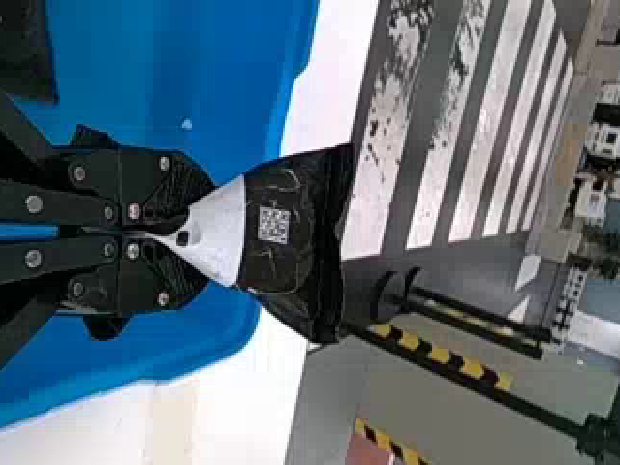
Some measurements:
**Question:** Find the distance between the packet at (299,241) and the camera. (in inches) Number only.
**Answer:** 6.3

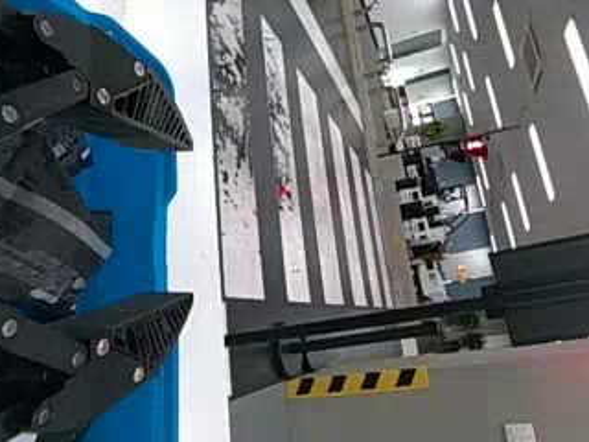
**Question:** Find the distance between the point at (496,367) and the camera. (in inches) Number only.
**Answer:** 74.7

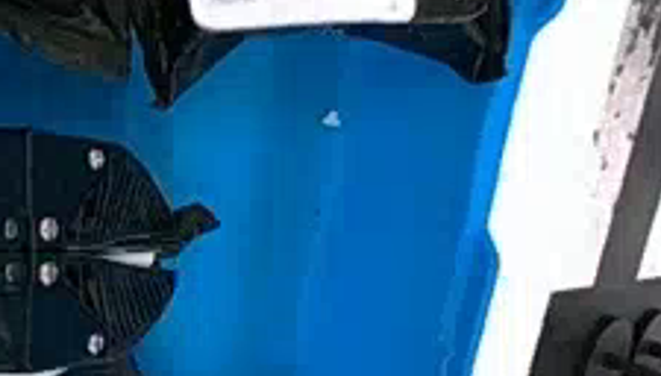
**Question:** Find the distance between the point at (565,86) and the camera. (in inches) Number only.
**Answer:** 14.0

